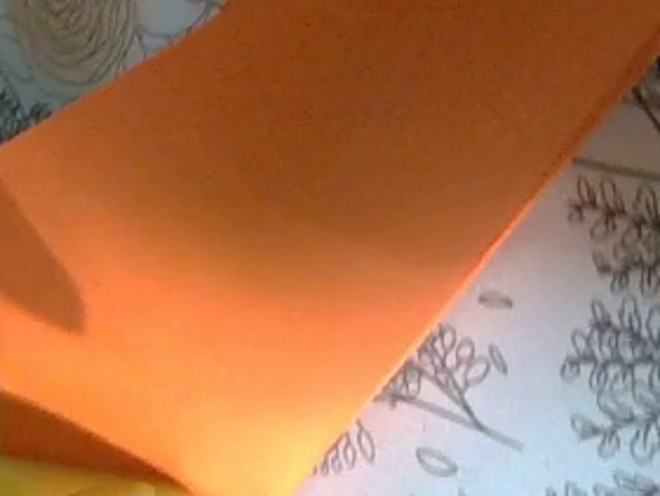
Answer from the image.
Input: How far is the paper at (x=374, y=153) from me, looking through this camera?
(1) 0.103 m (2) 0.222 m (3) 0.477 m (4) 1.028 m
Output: 1
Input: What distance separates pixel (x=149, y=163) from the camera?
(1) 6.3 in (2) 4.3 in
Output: 2
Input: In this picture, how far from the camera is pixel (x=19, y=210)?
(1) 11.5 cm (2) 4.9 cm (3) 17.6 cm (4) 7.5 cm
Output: 1
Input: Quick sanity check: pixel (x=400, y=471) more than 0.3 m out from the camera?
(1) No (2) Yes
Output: 1
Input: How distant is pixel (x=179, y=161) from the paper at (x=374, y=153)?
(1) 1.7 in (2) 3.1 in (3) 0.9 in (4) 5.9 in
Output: 3
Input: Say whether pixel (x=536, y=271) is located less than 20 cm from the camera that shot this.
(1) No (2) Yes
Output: 2
